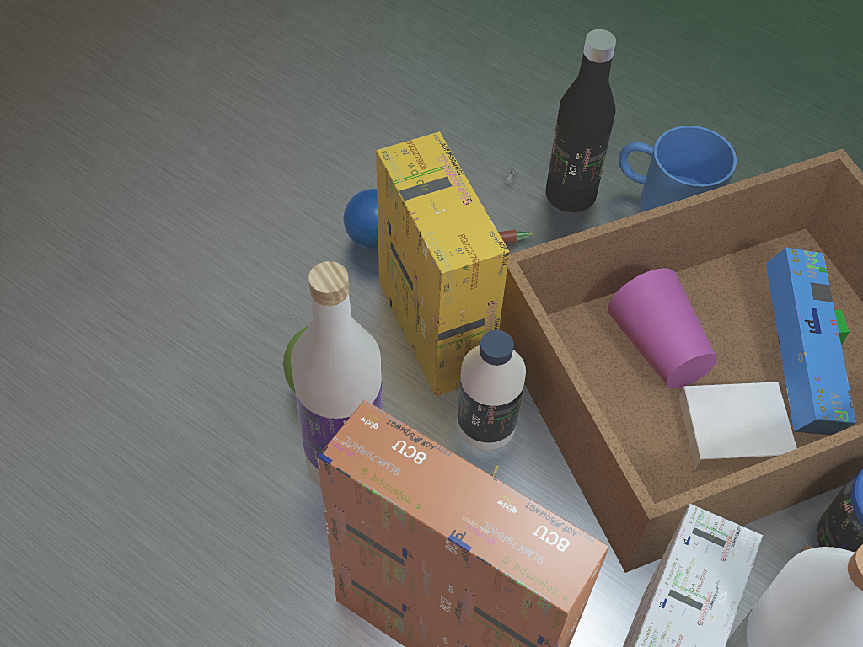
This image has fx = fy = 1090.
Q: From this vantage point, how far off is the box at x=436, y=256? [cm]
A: 95.7 centimeters
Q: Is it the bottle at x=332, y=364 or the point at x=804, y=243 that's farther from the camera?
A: the point at x=804, y=243
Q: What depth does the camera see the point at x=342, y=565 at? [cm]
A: 91.0 centimeters
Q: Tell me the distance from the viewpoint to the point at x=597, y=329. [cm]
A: 117.0 centimeters
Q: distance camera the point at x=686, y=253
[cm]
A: 119.2 centimeters
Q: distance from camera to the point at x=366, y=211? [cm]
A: 117.7 centimeters
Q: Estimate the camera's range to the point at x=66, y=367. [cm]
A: 113.1 centimeters
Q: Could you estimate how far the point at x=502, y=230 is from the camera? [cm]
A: 124.8 centimeters
